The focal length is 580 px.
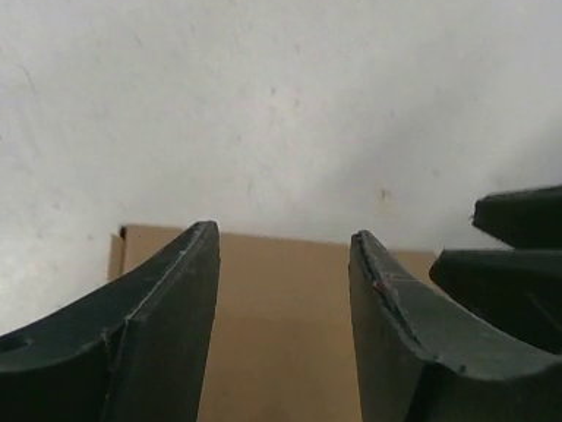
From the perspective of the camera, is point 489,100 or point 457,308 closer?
point 457,308

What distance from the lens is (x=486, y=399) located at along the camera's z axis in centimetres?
4.4

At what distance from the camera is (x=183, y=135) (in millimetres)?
349

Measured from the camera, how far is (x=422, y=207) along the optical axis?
0.39 metres

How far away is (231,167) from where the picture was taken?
0.35 metres

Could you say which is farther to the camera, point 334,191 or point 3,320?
point 334,191

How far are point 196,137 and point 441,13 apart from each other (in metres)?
0.23

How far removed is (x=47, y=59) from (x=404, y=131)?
236 millimetres

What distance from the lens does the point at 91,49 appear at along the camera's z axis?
342 millimetres

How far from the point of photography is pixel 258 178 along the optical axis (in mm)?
359

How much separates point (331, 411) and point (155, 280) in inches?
9.63

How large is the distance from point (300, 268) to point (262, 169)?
0.08m

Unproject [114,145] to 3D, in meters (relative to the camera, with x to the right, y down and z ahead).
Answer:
(-0.096, -0.038, 0.335)

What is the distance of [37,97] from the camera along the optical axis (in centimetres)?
32.6

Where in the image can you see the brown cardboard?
(277,328)

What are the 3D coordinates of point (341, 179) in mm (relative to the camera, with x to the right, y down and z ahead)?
(40, -21, 378)

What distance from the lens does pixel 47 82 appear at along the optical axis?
0.33 meters

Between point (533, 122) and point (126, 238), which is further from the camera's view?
point (533, 122)
